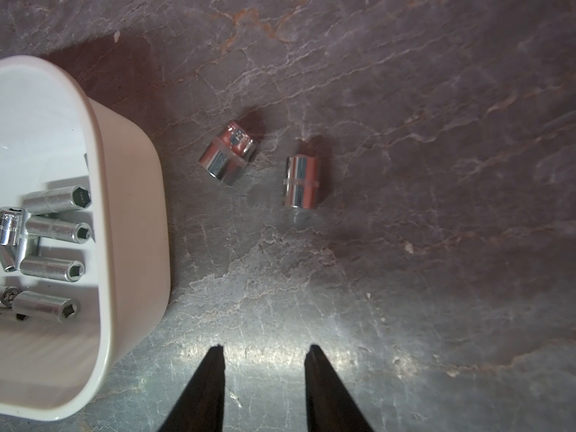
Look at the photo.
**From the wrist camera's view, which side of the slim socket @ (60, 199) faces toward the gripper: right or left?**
Right.

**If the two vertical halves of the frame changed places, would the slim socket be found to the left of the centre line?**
No.

